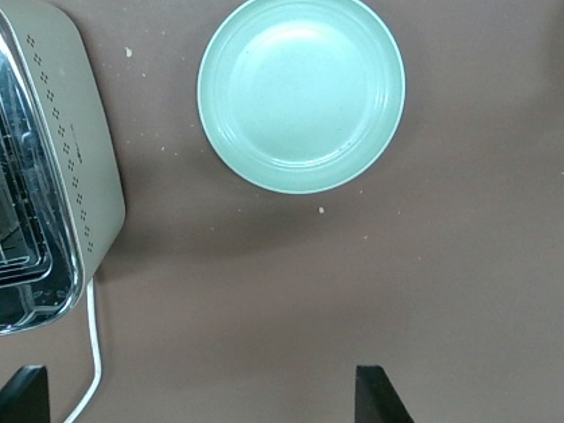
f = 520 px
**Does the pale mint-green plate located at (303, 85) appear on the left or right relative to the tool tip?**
right

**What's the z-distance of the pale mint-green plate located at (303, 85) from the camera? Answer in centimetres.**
51.7

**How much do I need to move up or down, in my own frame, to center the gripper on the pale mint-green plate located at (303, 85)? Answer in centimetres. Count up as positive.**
12.4

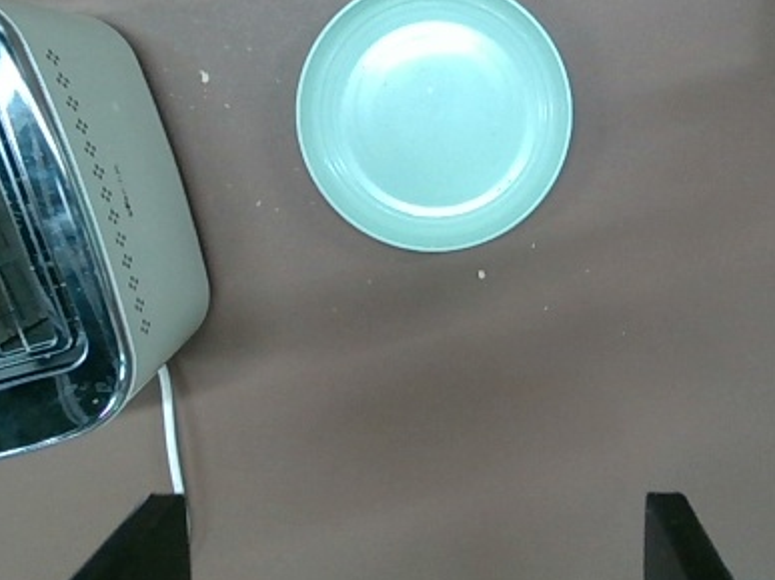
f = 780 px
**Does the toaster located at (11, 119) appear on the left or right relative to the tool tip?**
left

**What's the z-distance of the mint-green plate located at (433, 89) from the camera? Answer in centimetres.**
57.5

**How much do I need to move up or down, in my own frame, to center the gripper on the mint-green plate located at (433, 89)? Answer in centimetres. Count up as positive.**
12.0

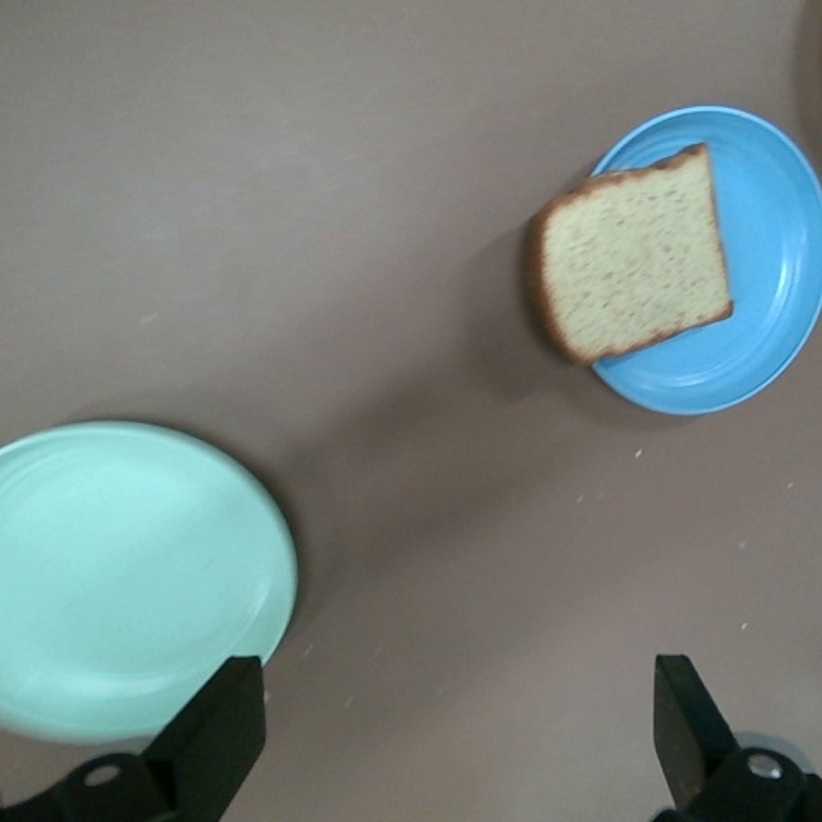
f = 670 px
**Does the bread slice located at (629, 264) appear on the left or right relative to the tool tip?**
right

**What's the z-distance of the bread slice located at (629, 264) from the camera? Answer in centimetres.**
40.8

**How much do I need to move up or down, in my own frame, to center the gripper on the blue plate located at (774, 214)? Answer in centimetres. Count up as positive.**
17.8

